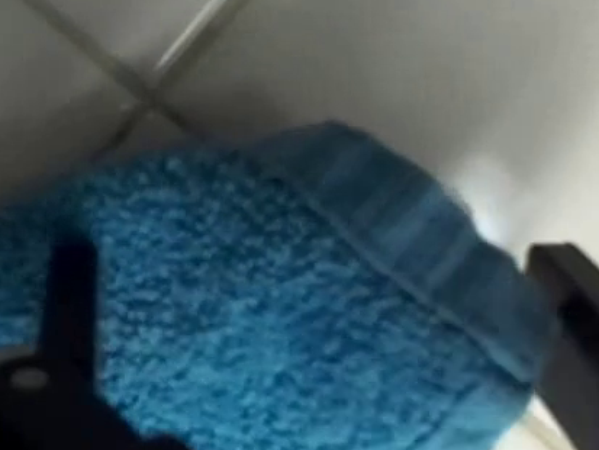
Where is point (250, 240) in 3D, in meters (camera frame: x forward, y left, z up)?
(0.152, 0.007, -0.002)

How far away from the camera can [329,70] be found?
17.4cm

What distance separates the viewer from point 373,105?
0.581ft

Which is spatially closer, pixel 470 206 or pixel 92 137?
pixel 92 137

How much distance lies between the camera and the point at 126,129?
0.166 metres

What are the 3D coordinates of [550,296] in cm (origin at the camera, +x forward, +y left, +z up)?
(16.6, -3.6, -1.0)

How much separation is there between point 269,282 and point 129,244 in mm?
20

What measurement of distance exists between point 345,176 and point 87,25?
0.150ft

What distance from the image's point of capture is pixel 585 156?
190 mm

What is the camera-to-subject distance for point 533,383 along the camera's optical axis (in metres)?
0.170

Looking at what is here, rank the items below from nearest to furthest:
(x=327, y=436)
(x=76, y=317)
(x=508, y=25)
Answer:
(x=76, y=317) < (x=327, y=436) < (x=508, y=25)

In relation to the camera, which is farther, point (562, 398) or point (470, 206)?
point (470, 206)

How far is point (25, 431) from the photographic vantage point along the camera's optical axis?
108 mm

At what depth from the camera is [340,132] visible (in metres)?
0.164

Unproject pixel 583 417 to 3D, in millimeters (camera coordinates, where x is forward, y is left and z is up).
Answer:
(155, -38, -26)

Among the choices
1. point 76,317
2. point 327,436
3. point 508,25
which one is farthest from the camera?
point 508,25

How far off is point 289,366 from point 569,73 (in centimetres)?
7.2

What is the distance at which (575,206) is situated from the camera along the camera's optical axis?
192 mm

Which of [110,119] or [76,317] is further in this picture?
[110,119]

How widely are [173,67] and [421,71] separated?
0.135ft

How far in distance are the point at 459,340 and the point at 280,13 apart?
0.187ft

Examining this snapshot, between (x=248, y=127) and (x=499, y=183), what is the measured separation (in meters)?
0.045

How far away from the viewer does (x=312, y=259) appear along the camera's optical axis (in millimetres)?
153
